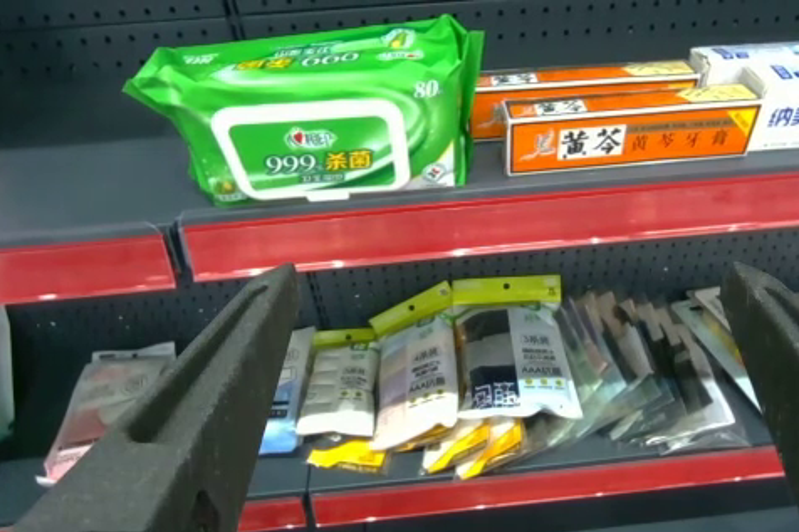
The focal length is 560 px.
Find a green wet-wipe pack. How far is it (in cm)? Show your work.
Pixel: (319, 116)
Endpoints: (180, 132), (472, 98)
Size in pixels = sqrt((472 - 180)^2 + (132 - 98)^2) = 294 px
Physical size ≈ 18.7 cm
Depth = focal length * physical size / size in pixels = 560 * 18.7 / 294 = 35.6 cm
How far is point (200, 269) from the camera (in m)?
0.401
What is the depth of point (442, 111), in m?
0.349
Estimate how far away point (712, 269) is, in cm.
88.3
